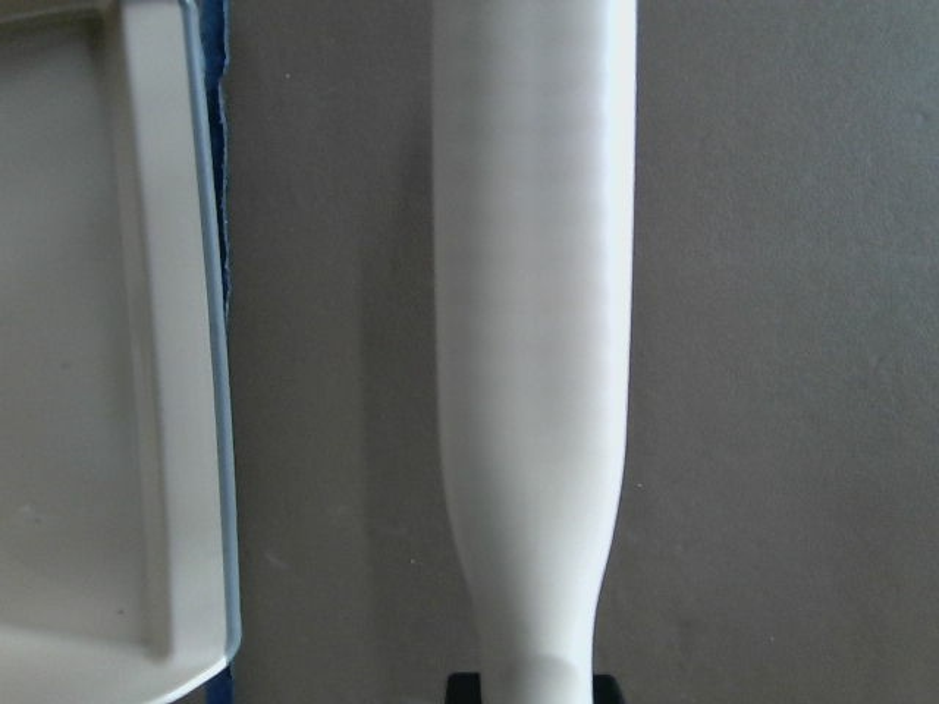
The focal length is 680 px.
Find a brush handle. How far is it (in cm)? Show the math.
Location: (533, 74)
Opposite edges: (437, 352), (627, 352)
Span in pixels = 627 - 437 = 190 px
Physical span ≈ 3.3 cm
Depth = focal length × physical span / span in pixels = 680 × 3.3 / 190 = 11.8 cm
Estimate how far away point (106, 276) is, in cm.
23.1
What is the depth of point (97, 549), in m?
0.238
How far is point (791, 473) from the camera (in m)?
0.234
